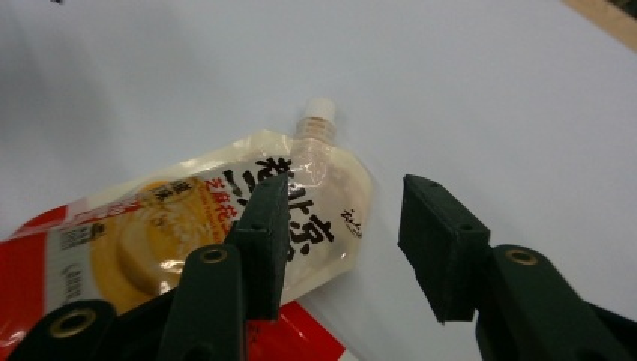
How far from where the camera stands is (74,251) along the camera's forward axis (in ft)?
0.405

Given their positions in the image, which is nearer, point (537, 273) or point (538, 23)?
point (537, 273)

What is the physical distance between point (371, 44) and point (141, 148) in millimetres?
166

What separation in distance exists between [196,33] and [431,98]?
16.6 cm

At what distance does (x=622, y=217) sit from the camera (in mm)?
182

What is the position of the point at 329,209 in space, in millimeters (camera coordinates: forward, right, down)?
(154, 6, 14)

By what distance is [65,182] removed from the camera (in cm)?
16.4

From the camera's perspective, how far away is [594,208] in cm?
18.4

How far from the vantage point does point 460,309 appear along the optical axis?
0.248 ft

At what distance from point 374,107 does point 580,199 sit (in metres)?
0.130

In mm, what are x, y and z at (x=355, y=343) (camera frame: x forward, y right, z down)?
(141, 16, 71)

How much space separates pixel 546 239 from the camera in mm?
172

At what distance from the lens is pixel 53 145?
174mm

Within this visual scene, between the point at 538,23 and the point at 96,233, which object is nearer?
the point at 96,233

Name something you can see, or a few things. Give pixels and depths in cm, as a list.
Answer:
- pouch [150,241]: 12.9 cm

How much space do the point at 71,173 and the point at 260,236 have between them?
0.149m

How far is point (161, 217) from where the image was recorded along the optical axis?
138 millimetres
